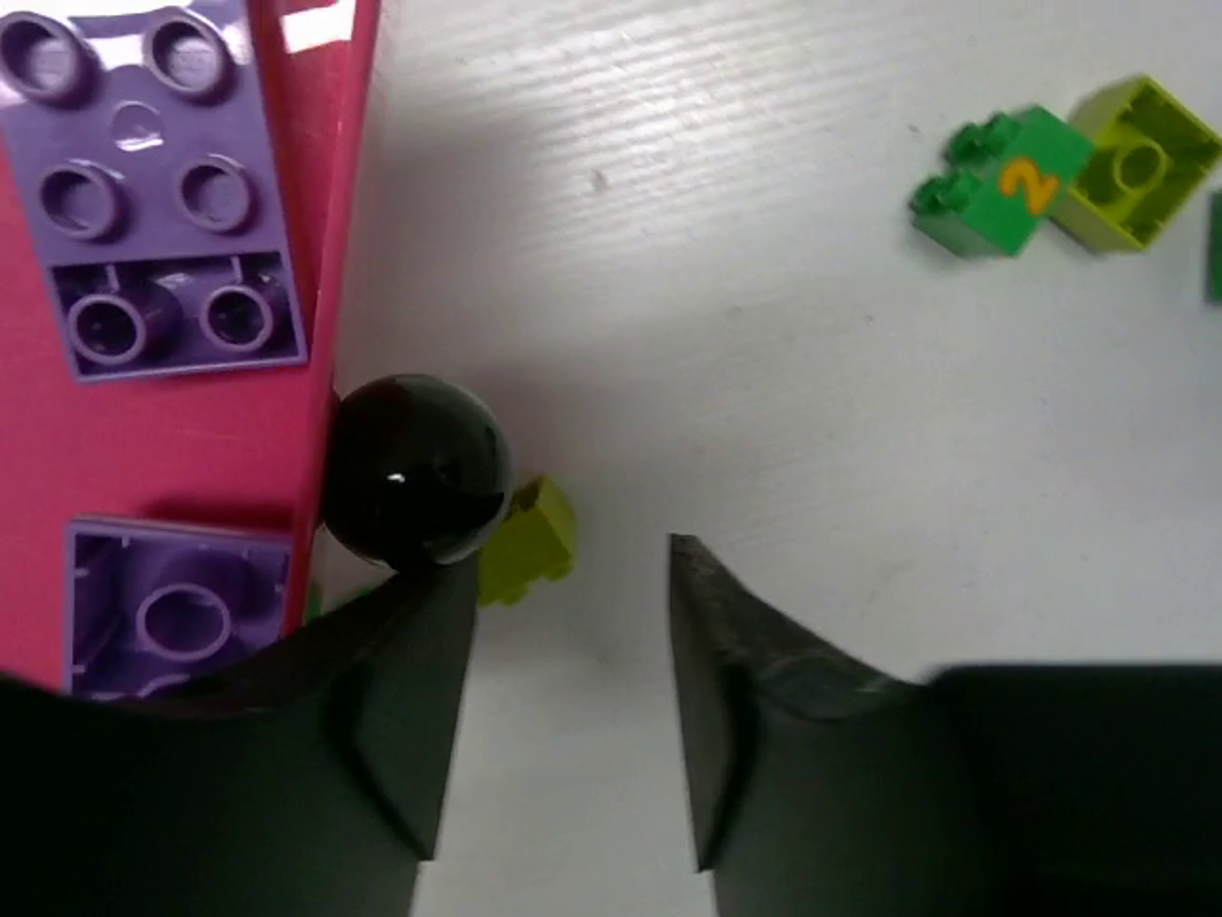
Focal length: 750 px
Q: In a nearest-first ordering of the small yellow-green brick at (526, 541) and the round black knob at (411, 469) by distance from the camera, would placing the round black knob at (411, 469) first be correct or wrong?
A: Correct
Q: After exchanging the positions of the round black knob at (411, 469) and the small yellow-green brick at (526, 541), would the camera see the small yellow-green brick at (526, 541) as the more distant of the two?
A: No
